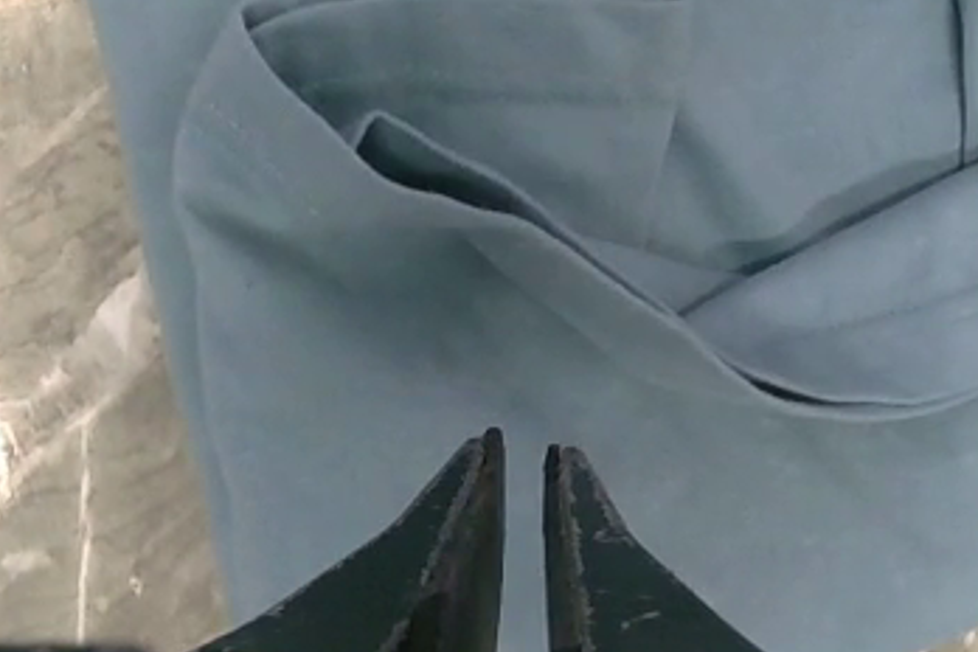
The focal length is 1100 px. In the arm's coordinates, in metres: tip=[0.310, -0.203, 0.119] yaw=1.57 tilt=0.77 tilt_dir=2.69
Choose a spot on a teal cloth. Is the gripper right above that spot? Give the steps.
Teal cloth: pixel (692, 68)
Spot straight below the gripper: (378, 342)
Gap right in the image ≈ 0.077 m
Gap up in the image ≈ 0.057 m
Image right, in the arm's axes = (cos(yaw), sin(yaw)) = (cos(1.57), sin(1.57)) = (0.001, 1.000)
Image up, in the arm's axes = (-sin(yaw), cos(yaw)) = (-1.000, 0.001)
Move = gap right × image right + gap up × image up = 0.077 × (0.001, 1.000) + 0.057 × (-1.000, 0.001) = (-0.057, 0.077) m
Target = tip + move = (0.310, -0.203) + (-0.057, 0.077) = (0.253, -0.126) m
Length of the move = √((-0.057)² + 0.077²) = 0.096 m
Lined up (within 0.02 m)? 0.096 ≥ 0.02, so no
